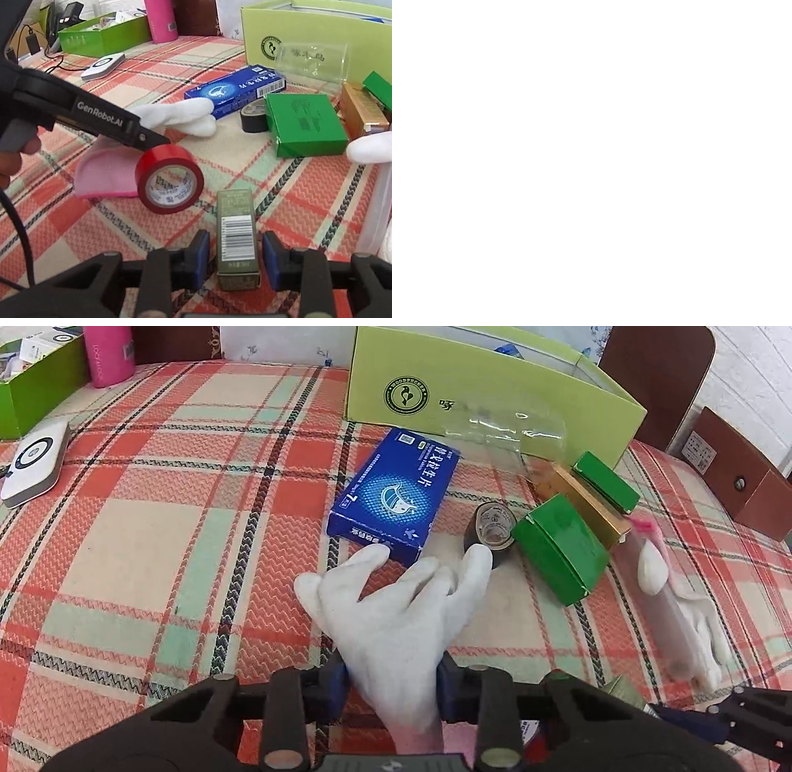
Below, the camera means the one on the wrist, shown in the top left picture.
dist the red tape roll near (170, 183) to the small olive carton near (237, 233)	3.1 in.
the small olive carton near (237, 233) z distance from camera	5.3 in.
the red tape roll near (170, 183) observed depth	7.8 in.
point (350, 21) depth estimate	10.0 in.
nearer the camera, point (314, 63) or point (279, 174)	Point (279, 174).
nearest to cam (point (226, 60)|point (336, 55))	Point (336, 55).
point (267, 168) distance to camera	8.7 in.
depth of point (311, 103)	9.1 in.
